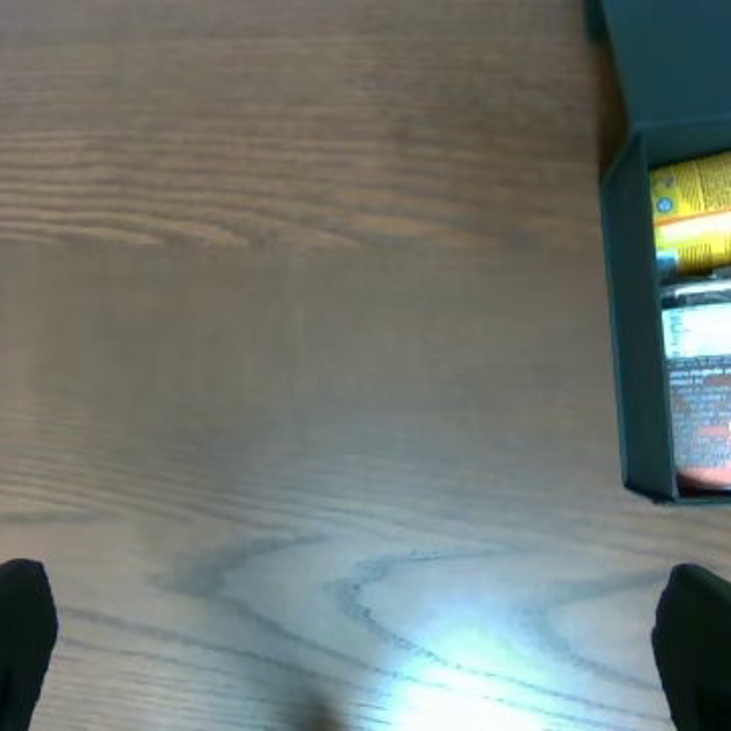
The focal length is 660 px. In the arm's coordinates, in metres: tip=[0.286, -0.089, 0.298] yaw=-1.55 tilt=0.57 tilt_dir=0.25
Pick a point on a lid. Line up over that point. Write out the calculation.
Lid: pixel (719, 59)
Spot straight below the gripper: (417, 470)
Gap right in the image ≈ 0.152 m
Gap up in the image ≈ 0.207 m
Image right, in the arm's axes = (cos(yaw), sin(yaw)) = (cos(-1.55), sin(-1.55)) = (0.021, -1.000)
Image up, in the arm's axes = (-sin(yaw), cos(yaw)) = (1.000, 0.021)
Move = gap right × image right + gap up × image up = 0.152 × (0.021, -1.000) + 0.207 × (1.000, 0.021) = (0.210, -0.148) m
Goal = tip + move = (0.286, -0.089) + (0.210, -0.148) = (0.496, -0.237) m
Length of the move = √(0.210² + (-0.148)²) = 0.257 m
Lined up to begin with (within 0.02 m)? 0.257 ≥ 0.02, so no
